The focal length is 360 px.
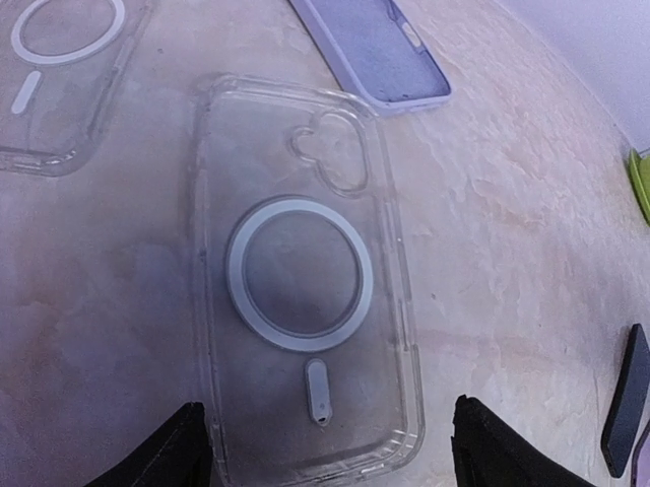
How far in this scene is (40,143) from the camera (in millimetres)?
94

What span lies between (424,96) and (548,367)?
0.18m

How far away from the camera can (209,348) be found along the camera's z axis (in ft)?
0.34

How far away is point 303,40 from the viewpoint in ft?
0.53

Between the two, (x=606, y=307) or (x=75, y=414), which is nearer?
(x=75, y=414)

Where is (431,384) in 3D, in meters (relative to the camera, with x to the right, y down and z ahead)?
(0.044, 0.058, 0.138)

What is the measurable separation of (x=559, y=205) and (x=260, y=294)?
240 mm

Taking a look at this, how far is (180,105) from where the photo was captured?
0.12 metres

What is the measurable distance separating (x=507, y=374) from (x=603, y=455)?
171 mm

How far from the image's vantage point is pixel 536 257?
7.89 inches

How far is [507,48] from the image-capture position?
0.964 feet

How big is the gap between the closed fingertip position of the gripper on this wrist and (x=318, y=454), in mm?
27

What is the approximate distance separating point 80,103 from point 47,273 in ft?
0.21

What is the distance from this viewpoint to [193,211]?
11.5cm

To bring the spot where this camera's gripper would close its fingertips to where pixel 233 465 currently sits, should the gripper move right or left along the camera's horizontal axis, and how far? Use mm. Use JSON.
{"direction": "left", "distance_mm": 31}

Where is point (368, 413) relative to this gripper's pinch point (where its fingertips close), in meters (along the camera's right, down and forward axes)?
(0.014, 0.012, 0.028)

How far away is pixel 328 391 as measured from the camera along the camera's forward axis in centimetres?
11.8

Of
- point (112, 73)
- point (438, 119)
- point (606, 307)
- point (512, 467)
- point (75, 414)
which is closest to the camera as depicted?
point (512, 467)

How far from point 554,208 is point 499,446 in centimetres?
22.5

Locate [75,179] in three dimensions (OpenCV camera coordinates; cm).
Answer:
(-8.4, -2.2, 9.9)

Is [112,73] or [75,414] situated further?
[112,73]

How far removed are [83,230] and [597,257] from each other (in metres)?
0.35

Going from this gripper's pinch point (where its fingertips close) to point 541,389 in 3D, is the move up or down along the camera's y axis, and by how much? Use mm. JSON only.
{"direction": "down", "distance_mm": 34}

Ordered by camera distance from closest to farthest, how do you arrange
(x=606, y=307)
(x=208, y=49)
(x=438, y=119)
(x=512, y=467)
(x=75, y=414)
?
(x=512, y=467) < (x=75, y=414) < (x=208, y=49) < (x=438, y=119) < (x=606, y=307)

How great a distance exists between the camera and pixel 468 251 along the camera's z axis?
170 mm

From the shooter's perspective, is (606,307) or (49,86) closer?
(49,86)

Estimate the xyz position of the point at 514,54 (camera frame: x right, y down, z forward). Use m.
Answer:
(0.193, -0.195, 0.298)
